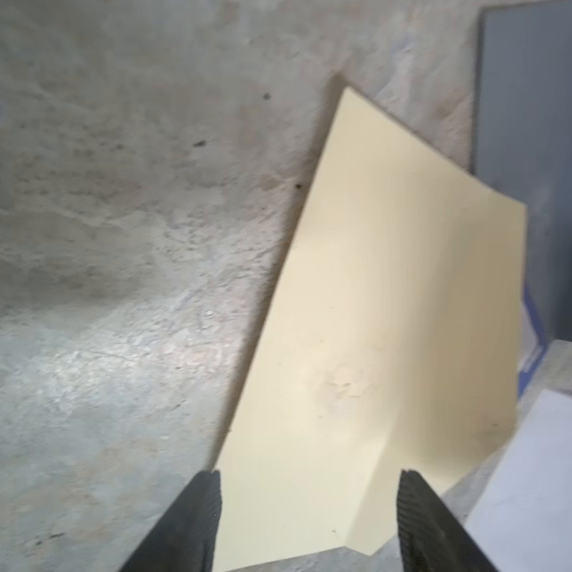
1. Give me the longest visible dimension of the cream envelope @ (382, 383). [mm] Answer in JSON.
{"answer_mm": 224}
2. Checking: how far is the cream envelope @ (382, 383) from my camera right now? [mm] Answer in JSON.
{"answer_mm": 207}
